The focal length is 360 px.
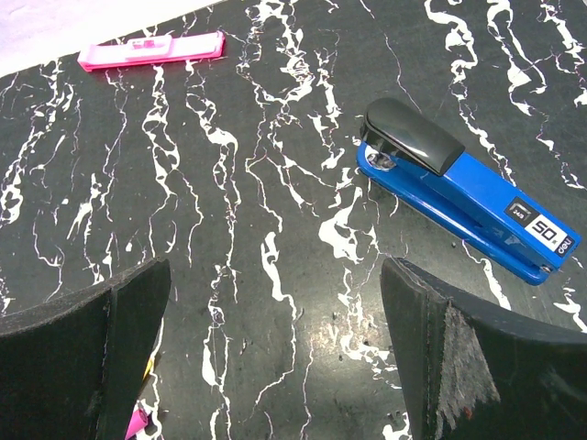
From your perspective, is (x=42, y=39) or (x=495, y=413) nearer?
(x=495, y=413)

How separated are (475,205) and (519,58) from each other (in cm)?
15.8

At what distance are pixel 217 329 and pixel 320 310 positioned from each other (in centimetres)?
7.5

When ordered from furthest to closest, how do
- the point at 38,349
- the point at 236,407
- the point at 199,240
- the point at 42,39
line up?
the point at 42,39 > the point at 199,240 > the point at 236,407 > the point at 38,349

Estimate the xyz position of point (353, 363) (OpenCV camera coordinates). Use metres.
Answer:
(0.038, 0.090, 0.231)

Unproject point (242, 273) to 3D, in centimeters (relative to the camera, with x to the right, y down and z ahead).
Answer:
(-3.8, 3.7, 26.9)

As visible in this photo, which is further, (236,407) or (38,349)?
(236,407)

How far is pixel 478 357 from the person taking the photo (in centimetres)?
7.4

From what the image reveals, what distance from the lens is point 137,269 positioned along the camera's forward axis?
0.395ft

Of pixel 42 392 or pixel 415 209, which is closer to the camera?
pixel 42 392

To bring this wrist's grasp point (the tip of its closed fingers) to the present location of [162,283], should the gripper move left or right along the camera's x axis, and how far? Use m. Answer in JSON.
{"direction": "left", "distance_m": 0.042}

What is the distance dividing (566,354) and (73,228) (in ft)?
1.16

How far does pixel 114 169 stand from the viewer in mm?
332

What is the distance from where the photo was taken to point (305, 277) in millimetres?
258

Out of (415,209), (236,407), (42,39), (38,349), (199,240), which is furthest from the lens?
(42,39)

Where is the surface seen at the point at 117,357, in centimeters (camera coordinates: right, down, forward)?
(-5.0, 3.8, 10.2)

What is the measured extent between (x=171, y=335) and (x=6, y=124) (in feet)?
1.04

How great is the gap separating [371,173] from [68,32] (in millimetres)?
385

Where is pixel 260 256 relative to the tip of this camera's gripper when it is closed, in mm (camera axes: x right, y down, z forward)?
(-17, 8, 122)

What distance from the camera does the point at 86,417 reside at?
86 mm

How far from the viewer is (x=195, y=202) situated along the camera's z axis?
0.30 m

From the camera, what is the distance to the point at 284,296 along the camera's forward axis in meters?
0.26

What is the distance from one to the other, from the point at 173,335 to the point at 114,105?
9.55 inches

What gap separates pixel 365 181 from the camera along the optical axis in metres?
0.27

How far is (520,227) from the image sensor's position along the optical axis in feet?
0.66

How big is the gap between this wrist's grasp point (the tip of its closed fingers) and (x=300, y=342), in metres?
0.11

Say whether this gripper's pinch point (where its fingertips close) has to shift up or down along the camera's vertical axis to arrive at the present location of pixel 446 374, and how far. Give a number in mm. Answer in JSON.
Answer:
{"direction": "down", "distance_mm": 21}
